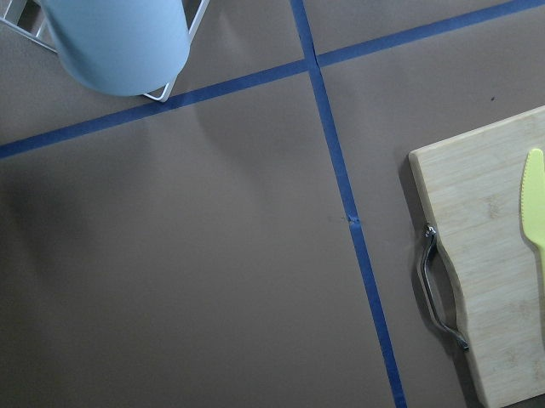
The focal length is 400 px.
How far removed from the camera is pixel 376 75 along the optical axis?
0.315 m

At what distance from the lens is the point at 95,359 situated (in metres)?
0.327

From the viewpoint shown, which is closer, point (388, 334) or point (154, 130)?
point (154, 130)

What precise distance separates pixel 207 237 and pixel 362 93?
0.170 meters

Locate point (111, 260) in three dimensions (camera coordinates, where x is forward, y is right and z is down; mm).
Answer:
(320, -130, 44)

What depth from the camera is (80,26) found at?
180 mm

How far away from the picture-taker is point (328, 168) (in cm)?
32.1

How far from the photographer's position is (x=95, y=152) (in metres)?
0.312

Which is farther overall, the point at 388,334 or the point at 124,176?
the point at 388,334

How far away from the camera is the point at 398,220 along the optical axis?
1.073 ft

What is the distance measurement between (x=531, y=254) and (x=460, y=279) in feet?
0.200

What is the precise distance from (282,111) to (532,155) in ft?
0.654

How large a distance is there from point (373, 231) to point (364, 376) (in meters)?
0.126

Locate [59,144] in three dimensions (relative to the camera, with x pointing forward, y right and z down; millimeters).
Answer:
(310, -167, -49)

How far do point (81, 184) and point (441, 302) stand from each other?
1.022ft

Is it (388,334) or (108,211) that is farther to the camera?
(388,334)

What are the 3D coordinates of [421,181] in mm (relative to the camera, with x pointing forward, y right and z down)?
(311, 116, -20)

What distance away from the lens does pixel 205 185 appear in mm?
318

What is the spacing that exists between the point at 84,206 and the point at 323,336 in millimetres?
222

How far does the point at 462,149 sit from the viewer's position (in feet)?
1.007

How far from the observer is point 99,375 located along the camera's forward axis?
328mm
